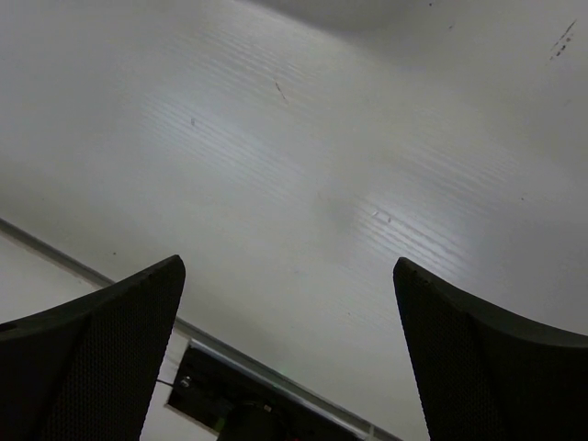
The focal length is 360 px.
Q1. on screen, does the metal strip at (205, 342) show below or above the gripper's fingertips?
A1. The metal strip at (205, 342) appears below the gripper's fingertips in the image.

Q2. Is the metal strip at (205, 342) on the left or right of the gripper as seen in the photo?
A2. Left for the metal strip at (205, 342).

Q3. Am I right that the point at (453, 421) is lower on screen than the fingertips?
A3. Yes.

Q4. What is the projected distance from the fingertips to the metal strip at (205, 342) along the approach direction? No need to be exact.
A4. 2 in along the approach axis.

